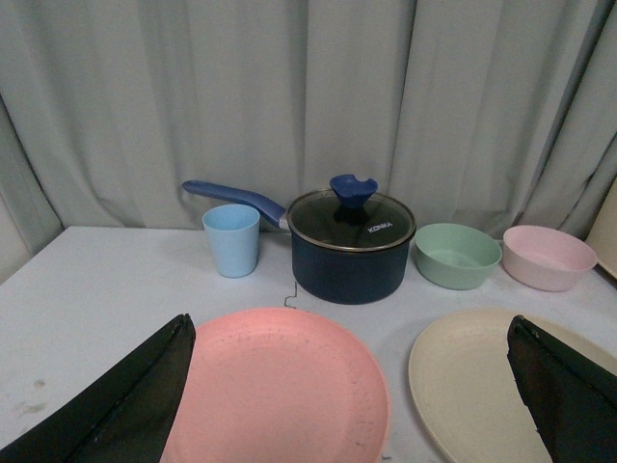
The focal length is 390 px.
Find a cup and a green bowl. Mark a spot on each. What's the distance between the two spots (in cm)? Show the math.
Cup: at (229, 217), depth ~ 55.4 cm
Green bowl: at (457, 256), depth ~ 59.8 cm
Gap in the image plane ~ 35.0 cm
Depth gap = 59.8 - 55.4 = 4.4 cm
Straight-line distance = sqrt(gap in the image plane**2 + depth gap**2) = sqrt(35.0**2 + 4.4**2) = 35.3 cm
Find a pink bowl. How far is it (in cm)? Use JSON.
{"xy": [560, 258], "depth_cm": 59.1}
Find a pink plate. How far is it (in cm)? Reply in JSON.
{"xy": [285, 388], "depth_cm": 38.4}
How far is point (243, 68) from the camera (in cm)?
48.6
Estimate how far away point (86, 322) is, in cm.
46.8
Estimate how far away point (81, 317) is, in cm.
47.5
